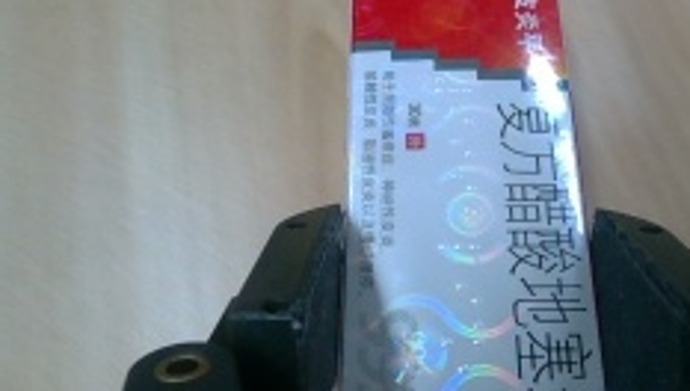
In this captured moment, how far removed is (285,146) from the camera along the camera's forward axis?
14.0 cm

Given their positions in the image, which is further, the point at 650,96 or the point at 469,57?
the point at 650,96

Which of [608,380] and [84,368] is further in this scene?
[84,368]

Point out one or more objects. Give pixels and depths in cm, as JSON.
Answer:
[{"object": "slim medicine carton", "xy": [457, 324], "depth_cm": 8.2}]

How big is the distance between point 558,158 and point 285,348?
0.163 feet

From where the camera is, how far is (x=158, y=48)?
0.155 metres

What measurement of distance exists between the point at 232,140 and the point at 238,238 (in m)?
0.023

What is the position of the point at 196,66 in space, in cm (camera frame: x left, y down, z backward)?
(3.3, -2.9, -15.2)

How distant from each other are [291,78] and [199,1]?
33 mm

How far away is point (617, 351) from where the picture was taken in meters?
0.078

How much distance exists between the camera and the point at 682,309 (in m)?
0.065

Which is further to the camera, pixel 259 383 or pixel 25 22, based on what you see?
pixel 25 22

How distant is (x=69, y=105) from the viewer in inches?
5.92

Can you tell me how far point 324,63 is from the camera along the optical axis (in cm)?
14.9

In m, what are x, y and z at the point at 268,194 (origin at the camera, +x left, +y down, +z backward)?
(0.015, 0.000, -0.136)

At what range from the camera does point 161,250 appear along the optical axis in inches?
5.21

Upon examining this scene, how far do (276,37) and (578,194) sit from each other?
88 mm

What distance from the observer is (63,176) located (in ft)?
0.467
